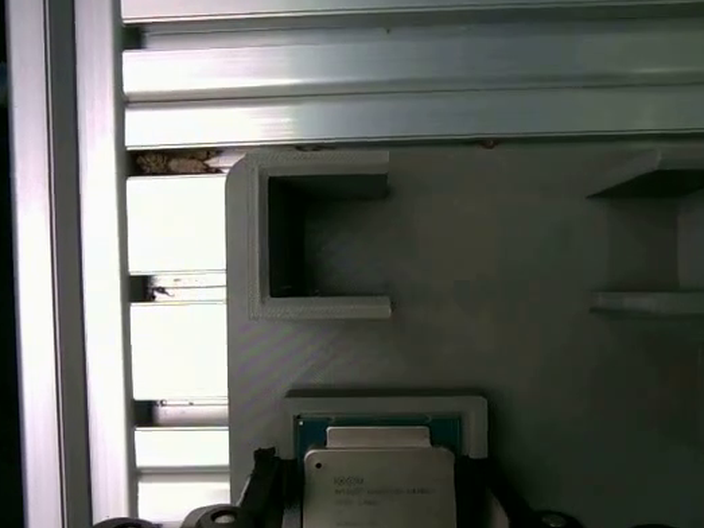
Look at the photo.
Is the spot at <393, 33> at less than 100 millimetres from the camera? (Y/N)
N
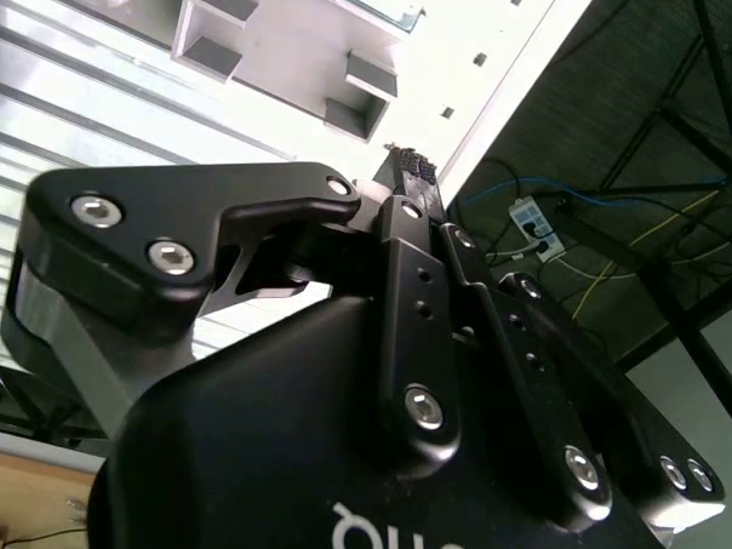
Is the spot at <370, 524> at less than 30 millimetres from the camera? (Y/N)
N
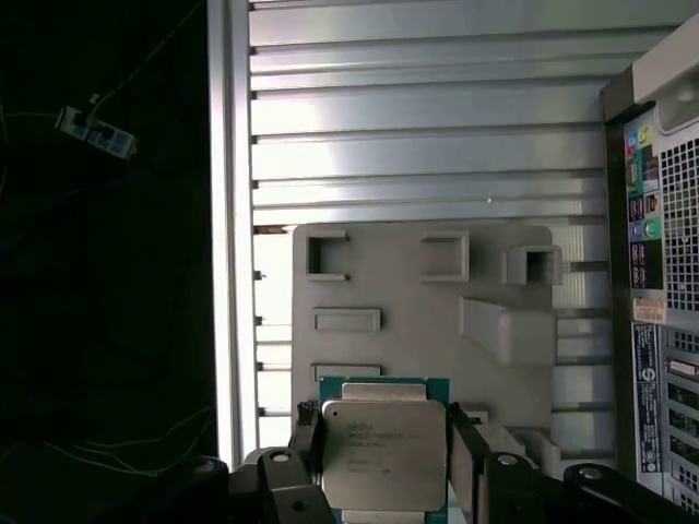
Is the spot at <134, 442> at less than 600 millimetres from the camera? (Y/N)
N
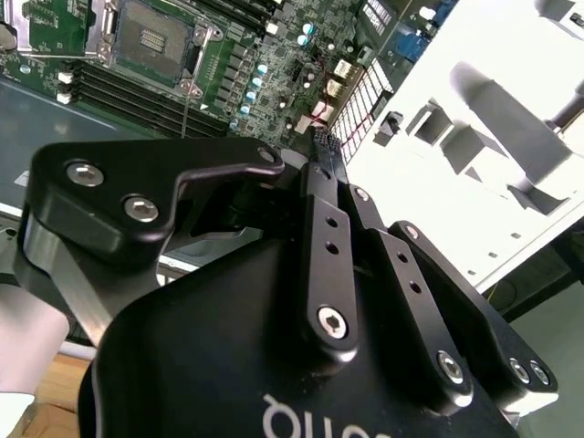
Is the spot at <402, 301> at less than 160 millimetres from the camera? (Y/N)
Y
